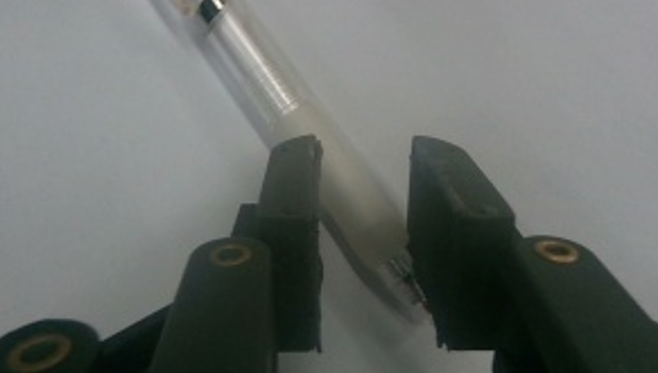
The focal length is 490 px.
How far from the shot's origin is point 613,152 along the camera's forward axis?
0.424ft

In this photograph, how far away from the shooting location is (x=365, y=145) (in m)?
0.120

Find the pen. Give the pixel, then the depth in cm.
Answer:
(238, 39), 12.5 cm

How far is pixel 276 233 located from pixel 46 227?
2.37 inches

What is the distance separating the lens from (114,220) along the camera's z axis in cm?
10.6

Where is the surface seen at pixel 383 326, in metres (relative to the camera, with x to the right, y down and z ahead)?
(0.012, 0.030, 0.106)

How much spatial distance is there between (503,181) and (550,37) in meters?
0.050

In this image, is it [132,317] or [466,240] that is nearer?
[466,240]

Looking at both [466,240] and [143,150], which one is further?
[143,150]

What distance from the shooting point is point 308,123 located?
0.119 m

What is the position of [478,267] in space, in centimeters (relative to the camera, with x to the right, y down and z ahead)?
(2.3, 1.2, 7.5)

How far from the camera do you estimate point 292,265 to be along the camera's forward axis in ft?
0.240

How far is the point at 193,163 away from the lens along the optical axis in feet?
0.368

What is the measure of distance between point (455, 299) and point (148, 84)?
8.6 centimetres

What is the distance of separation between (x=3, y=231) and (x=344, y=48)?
0.089 meters

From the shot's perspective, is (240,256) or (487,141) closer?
(240,256)

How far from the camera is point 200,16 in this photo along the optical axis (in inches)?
4.96

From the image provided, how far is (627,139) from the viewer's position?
13.1 cm
